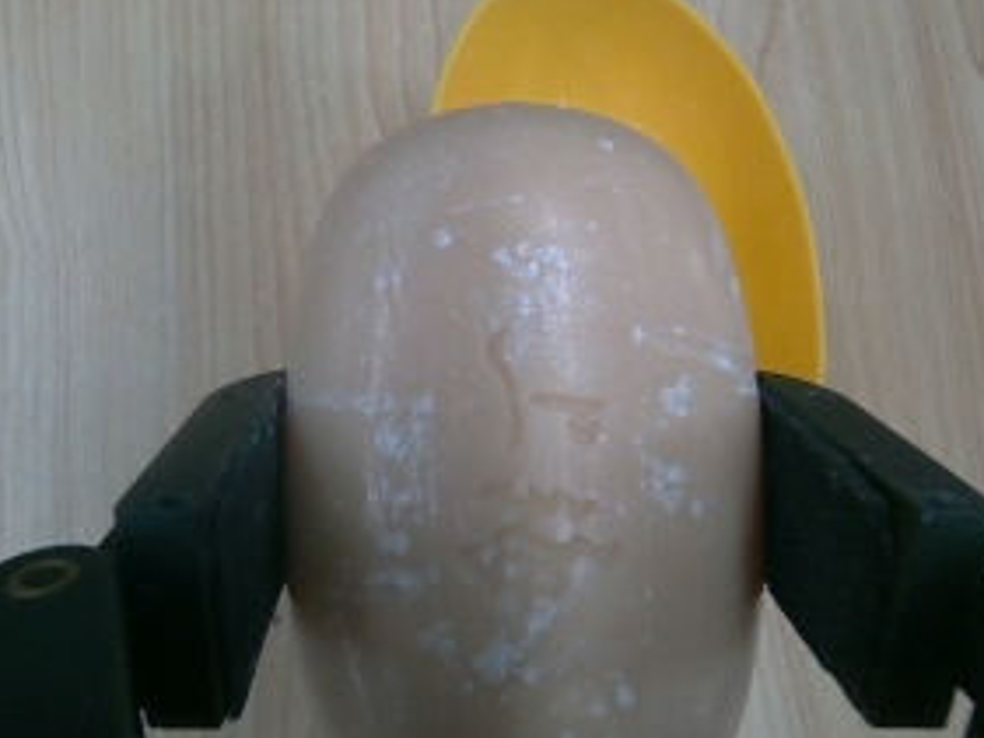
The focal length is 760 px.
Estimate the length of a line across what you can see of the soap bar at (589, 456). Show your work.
Real size ≈ 5.3 cm
Edges: (288, 456), (758, 456)
Size in the image = 758 - 288 = 470 px
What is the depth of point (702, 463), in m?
0.081
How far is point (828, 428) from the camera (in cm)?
8.0
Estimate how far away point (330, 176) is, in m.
0.207
